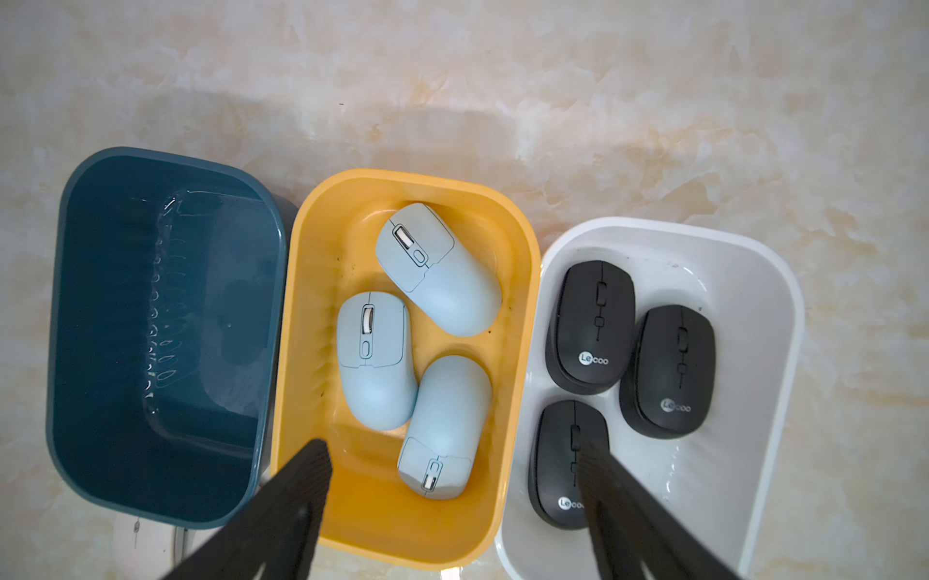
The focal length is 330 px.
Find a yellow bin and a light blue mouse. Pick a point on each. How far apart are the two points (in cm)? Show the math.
Yellow bin: pixel (395, 526), depth ≈ 24.3 cm
Light blue mouse: pixel (372, 331), depth ≈ 24.7 cm
Gap in the image plane ≈ 13.8 cm
Depth gap = 24.7 − 24.3 = 0.4 cm
Straight-line distance = √(gap in the image plane² + depth gap²) = √(13.8² + 0.4²) = 13.8 cm
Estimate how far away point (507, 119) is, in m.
0.261
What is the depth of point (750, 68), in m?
0.247
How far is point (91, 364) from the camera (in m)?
0.240
